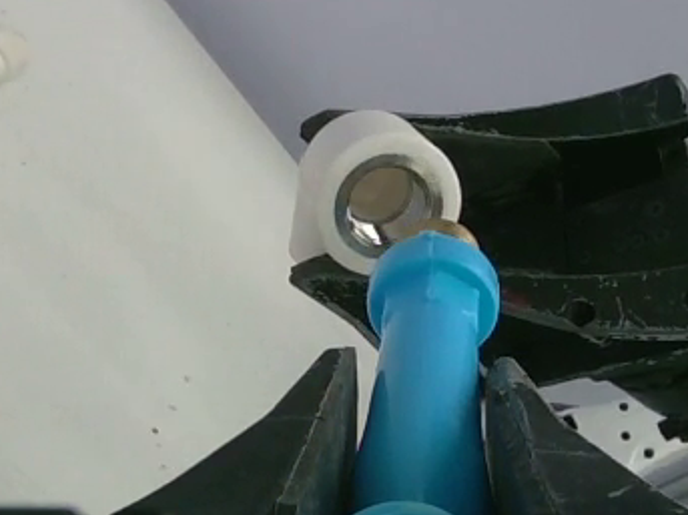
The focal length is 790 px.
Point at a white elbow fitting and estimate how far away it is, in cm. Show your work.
Position in the image: (374, 179)
Opposite edges: (299, 183), (460, 203)
Apparent size = √((460 - 299)² + (203 - 183)²) = 162 px
Actual size ≈ 4.3 cm
Depth = focal length · actual size / apparent size = 790 · 4.3 / 162 = 21.0 cm
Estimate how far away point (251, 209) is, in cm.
69.1
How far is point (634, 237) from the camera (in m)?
0.251
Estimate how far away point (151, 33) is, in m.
0.715
